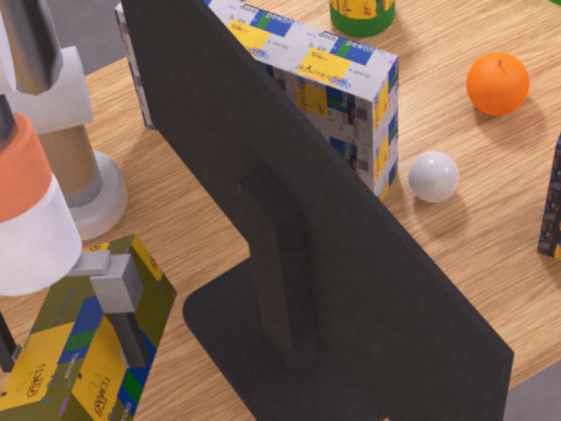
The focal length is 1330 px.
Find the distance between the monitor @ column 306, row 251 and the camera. Roughly 1.10 metres.
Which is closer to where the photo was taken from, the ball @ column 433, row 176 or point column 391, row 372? That's point column 391, row 372.
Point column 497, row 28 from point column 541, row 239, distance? My estimate is 0.29 metres.
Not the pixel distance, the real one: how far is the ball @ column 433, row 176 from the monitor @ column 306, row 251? roughly 0.27 metres
